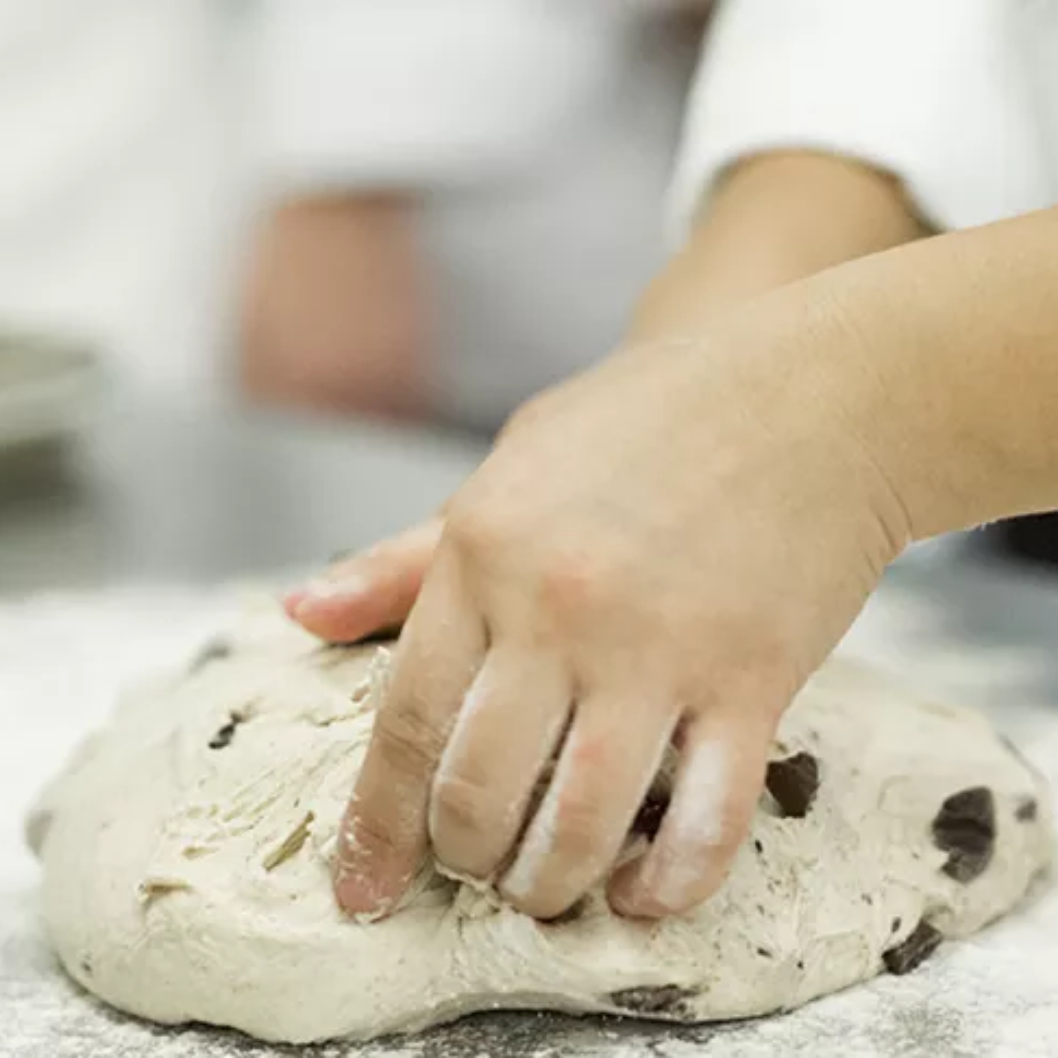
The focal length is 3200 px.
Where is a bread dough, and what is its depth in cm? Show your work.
Location: (288, 958)
Edge pixels: (44, 863), (1046, 863)
Span in pixels = 1046 - 44 = 1002 px
Actual span ≈ 27.0 cm
Depth = focal length × actual span / span in pixels = 3200 × 27.0 / 1002 = 86.2 cm
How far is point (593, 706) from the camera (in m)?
0.80
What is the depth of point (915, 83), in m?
1.09
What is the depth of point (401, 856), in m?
0.82
